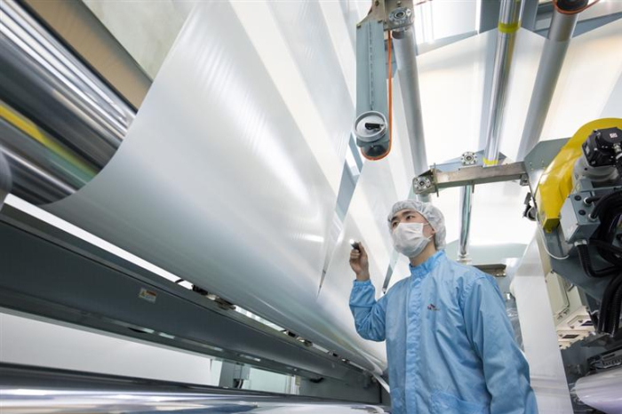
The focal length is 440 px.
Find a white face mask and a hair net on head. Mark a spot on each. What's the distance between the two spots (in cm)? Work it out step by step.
White face mask: at (410, 239), depth ~ 204.0 cm
Hair net on head: at (427, 214), depth ~ 214.3 cm
Offset across the image ~ 15.6 cm
Depth offset = 214.3 - 204.0 = 10.3 cm
Distance = sqrt(offset across the image**2 + depth offset**2) = sqrt(15.6**2 + 10.3**2) = 18.7 cm
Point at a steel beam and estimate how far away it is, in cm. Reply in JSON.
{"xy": [469, 177], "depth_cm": 263.0}
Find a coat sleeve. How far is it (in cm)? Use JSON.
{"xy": [368, 311], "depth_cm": 206.6}
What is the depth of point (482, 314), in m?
1.746
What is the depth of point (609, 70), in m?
2.447
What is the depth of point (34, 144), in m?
0.808
